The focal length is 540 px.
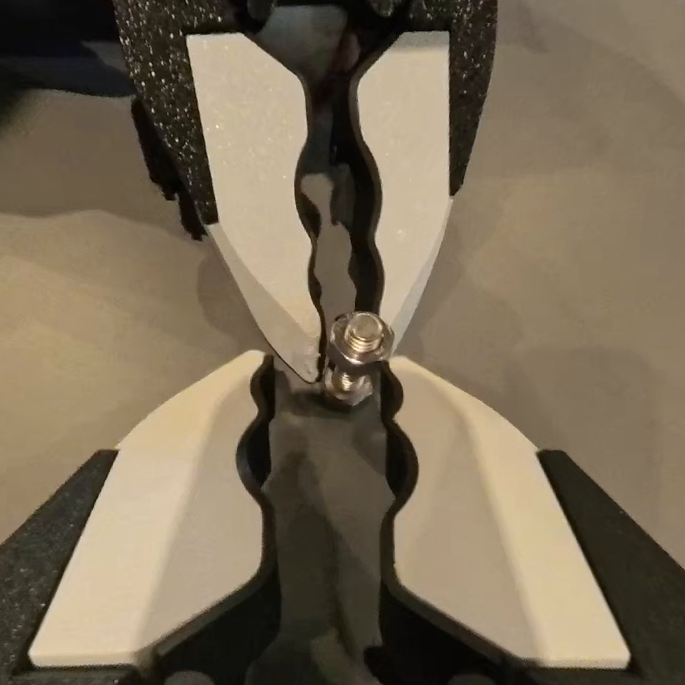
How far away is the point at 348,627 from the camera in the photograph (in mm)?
135

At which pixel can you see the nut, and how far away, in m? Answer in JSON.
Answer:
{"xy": [362, 340], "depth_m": 0.143}

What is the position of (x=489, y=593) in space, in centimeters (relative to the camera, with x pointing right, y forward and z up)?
(1.9, 6.6, -3.3)

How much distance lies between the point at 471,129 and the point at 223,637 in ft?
0.458

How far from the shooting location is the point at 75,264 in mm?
182

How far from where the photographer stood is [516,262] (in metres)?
0.214

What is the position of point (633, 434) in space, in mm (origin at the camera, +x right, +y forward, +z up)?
(98, 181, -32)

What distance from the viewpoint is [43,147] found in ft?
0.679

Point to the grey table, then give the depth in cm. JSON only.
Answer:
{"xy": [627, 211], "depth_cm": 23.9}

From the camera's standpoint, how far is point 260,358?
12.0 centimetres

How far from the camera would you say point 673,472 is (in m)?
0.176

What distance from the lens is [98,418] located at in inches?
6.11

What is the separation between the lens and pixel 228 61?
13.3 centimetres
